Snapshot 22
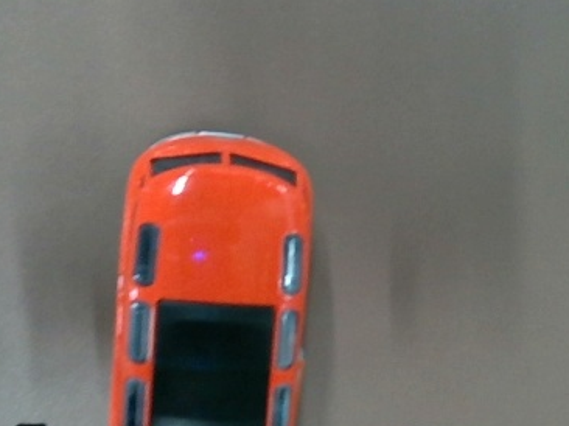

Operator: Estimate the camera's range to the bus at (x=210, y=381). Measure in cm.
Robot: 15.9 cm or so.
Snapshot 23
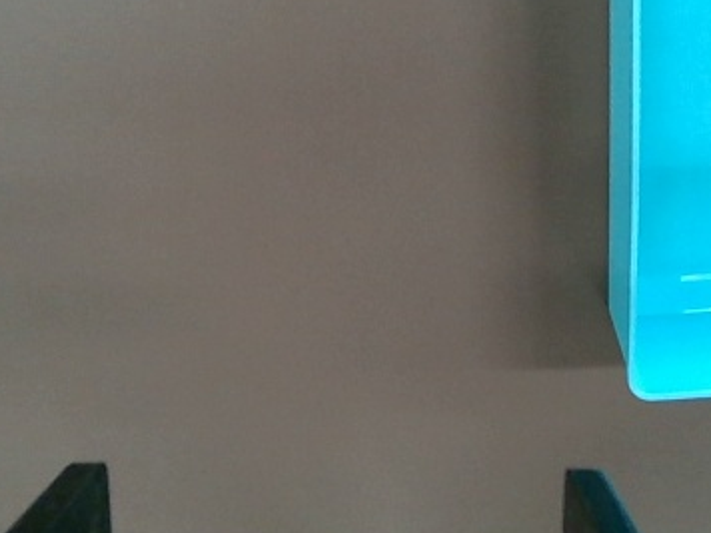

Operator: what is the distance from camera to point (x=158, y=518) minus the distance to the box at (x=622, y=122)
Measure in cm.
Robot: By about 19.3 cm.
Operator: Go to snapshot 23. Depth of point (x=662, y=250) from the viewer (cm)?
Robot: That's 54.0 cm.
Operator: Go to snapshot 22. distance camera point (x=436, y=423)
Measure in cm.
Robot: It's 20.4 cm away.
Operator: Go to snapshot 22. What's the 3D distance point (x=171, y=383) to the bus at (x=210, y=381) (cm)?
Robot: Roughly 1.0 cm in a straight line.
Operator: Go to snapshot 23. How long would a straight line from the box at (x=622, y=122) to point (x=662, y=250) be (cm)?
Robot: Just about 12.6 cm.
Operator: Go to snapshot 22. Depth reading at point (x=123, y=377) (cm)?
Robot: About 15.8 cm.
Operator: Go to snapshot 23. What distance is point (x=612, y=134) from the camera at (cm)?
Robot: Maybe 49.8 cm.
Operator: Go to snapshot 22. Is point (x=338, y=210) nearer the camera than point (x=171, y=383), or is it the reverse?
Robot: Looks like point (x=171, y=383).
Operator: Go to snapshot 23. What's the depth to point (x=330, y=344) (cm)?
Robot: About 58.5 cm from the camera.
